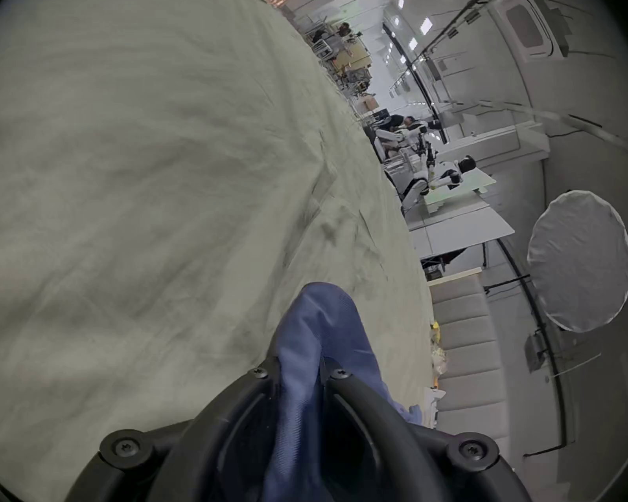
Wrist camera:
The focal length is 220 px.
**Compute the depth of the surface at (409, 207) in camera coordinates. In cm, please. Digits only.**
300.4

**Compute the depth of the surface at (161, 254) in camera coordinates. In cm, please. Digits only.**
9.0

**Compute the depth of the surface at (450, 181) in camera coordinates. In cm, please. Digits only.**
246.4

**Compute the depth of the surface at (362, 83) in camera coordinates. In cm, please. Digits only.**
529.2

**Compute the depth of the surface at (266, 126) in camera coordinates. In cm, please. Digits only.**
20.4

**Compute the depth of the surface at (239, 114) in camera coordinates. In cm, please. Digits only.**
17.2

